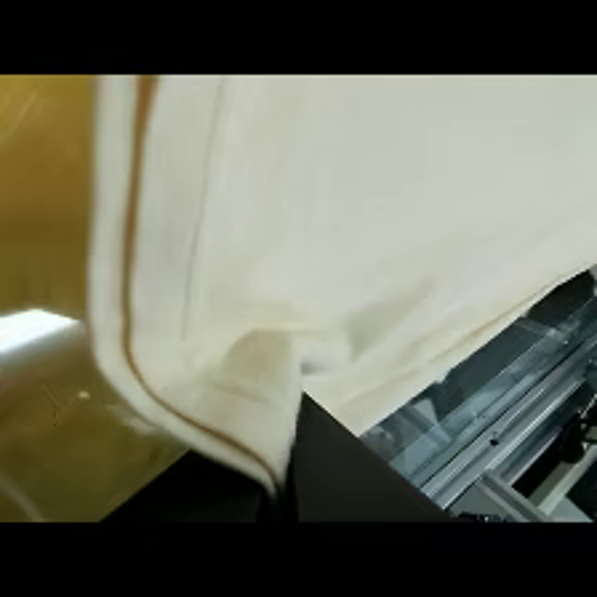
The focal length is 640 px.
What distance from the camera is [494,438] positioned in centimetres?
46.7

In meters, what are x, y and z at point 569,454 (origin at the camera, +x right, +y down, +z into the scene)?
(0.323, 0.162, 0.711)

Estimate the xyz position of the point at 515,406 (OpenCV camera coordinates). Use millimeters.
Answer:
(178, 74, 481)

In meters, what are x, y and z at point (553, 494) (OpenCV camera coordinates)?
(0.327, 0.221, 0.761)

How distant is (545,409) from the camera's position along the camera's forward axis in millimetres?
500

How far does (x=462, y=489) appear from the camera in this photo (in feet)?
1.43

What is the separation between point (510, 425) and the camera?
47.7 cm

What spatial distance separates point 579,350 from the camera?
540 millimetres

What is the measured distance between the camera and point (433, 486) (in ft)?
1.40

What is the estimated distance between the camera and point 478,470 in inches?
17.51

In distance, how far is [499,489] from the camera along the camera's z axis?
0.43 meters

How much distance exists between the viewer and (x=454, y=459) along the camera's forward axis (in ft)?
1.44
